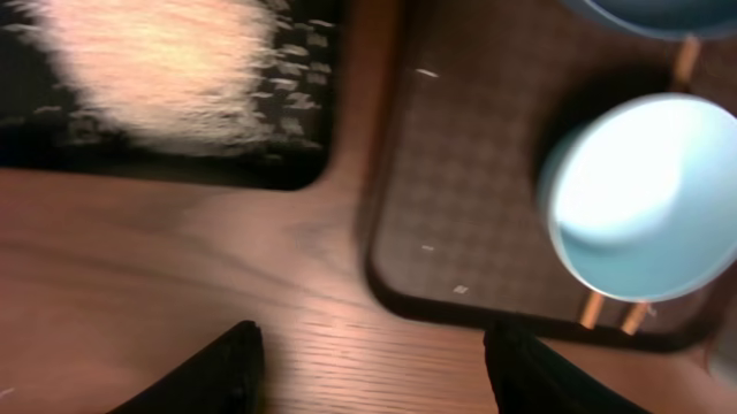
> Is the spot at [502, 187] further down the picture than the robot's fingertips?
no
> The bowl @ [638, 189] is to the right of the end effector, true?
yes
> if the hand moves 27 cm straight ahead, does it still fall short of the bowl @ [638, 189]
no
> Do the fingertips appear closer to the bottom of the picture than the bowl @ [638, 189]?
yes
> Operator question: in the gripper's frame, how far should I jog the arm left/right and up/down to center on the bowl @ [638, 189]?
right: 18.9 cm, down: 3.1 cm
